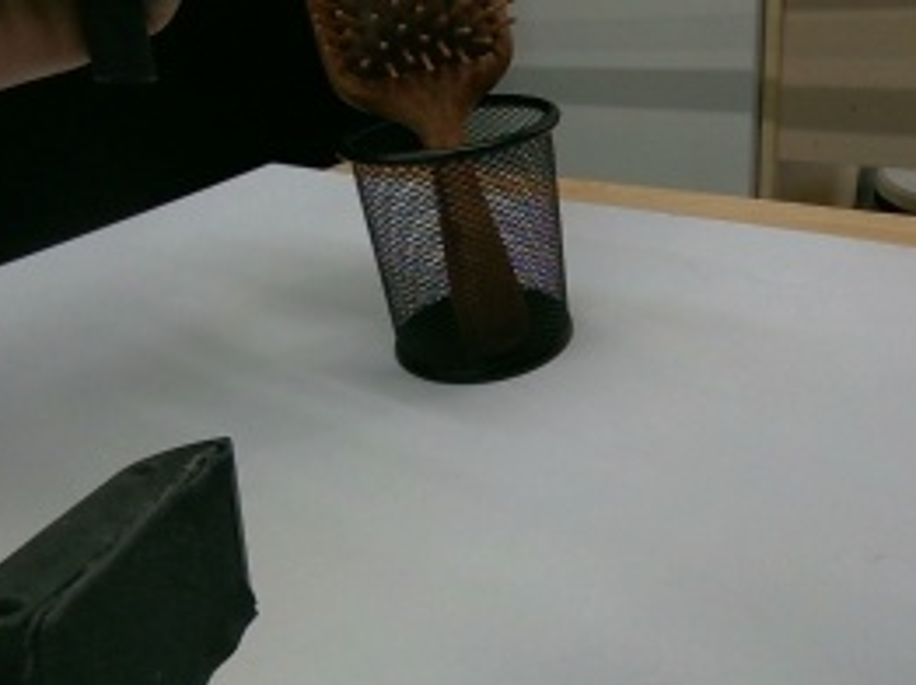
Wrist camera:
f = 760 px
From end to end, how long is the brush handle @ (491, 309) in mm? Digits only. 78
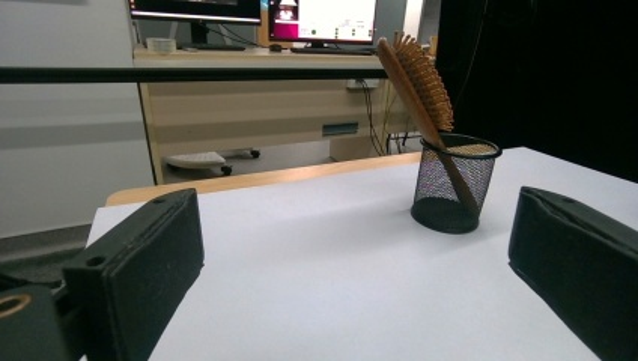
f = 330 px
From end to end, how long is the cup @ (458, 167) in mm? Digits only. 126
